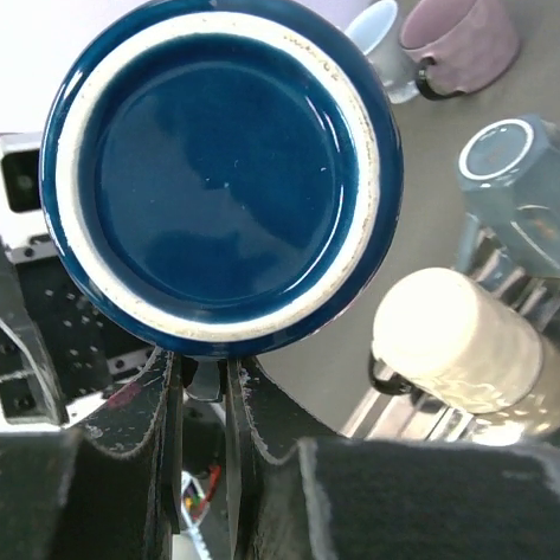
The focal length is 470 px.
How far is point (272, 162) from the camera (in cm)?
10.1
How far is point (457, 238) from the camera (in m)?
0.435
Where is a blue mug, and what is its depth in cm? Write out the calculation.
Location: (223, 156)
Edge pixels: (40, 174), (401, 174)
Size in pixels = 401 - 40 = 361 px
Real size ~ 7.7 cm
Distance = focal length * real size / size in pixels = 470 * 7.7 / 361 = 10.0 cm
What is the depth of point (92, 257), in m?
0.101
